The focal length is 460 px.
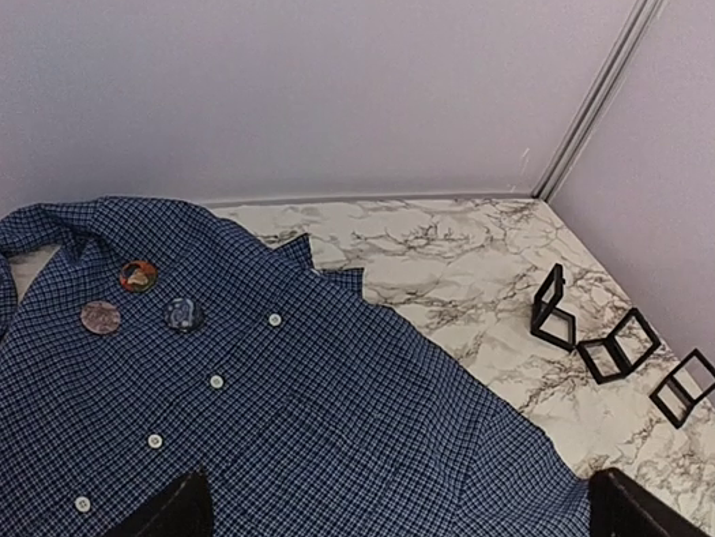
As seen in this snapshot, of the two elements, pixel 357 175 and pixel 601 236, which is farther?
pixel 601 236

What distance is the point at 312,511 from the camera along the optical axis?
352 mm

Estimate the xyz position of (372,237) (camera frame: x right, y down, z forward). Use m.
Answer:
(0.021, -0.043, 0.650)

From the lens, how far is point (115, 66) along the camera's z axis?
439 mm

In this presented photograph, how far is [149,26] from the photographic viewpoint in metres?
0.425

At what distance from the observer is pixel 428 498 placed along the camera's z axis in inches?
15.03

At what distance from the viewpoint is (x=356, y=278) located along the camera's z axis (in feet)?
1.792

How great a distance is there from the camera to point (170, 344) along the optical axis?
0.433 metres

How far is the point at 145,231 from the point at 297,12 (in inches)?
12.12

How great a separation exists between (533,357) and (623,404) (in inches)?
6.00

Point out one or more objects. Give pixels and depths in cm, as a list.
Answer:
- brooch (138, 275): 47.9 cm

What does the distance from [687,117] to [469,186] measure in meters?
0.424

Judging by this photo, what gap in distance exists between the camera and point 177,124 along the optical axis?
526 mm

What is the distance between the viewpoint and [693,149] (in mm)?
611

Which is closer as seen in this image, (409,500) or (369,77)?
(409,500)

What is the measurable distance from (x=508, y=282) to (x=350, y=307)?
0.285 metres

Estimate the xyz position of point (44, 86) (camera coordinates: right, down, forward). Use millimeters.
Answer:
(-361, -203, 414)

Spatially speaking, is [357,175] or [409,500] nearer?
[409,500]
